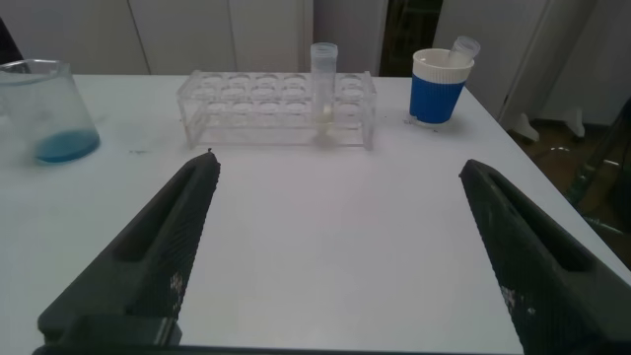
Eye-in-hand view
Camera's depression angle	39 deg
